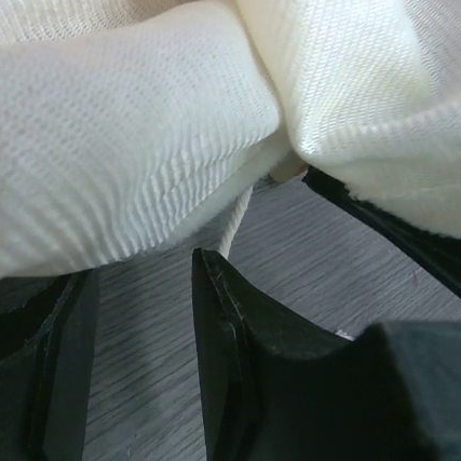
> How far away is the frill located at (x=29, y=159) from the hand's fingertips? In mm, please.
99
